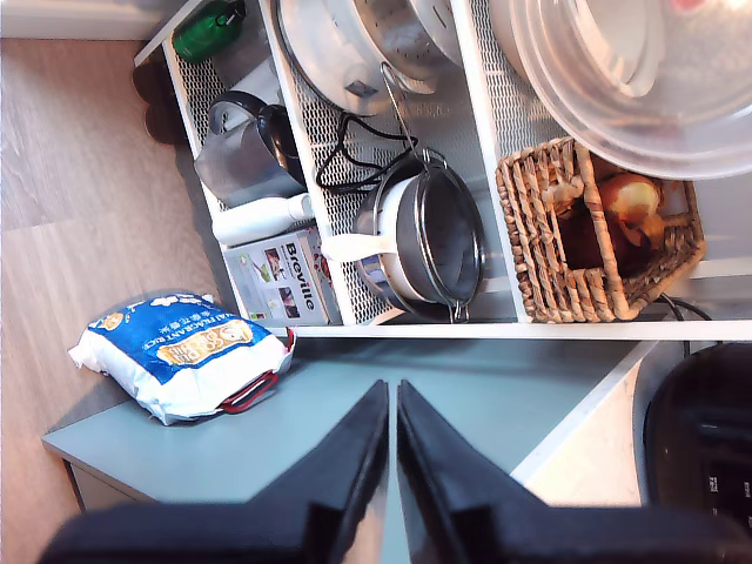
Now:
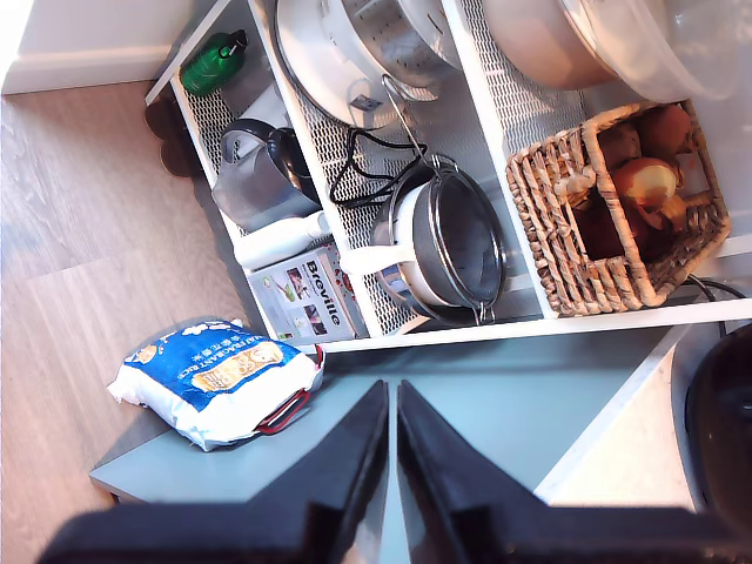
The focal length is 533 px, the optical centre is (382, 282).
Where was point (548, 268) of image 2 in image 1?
[527, 273]
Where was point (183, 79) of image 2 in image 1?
[176, 43]
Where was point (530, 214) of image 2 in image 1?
[515, 218]
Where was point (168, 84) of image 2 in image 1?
[160, 46]
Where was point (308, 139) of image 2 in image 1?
[299, 118]
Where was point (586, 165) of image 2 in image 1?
[576, 174]
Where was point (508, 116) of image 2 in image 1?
[503, 118]
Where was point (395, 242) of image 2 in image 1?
[378, 232]
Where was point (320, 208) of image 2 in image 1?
[305, 190]
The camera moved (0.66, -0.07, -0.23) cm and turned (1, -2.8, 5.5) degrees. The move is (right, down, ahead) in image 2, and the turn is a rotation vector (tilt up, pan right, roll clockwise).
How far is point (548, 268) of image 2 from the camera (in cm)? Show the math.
In image 1: (527, 273)
Lens distortion: small
Corrected for the turn = (527, 273) rotated by (-1, 2.8, -5.5) degrees = (554, 267)
Parallax in x = 554 − 548 = 6 px, too small to triangulate
Depth by eye ≈ 59.0 cm
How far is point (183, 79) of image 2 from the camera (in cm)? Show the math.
In image 1: (176, 43)
Lens distortion: small
Corrected for the turn = (176, 43) rotated by (-1, 2.8, -5.5) degrees = (186, 77)
Parallax in x = 186 − 183 = 3 px, too small to triangulate
Depth by eye ≈ 110.4 cm
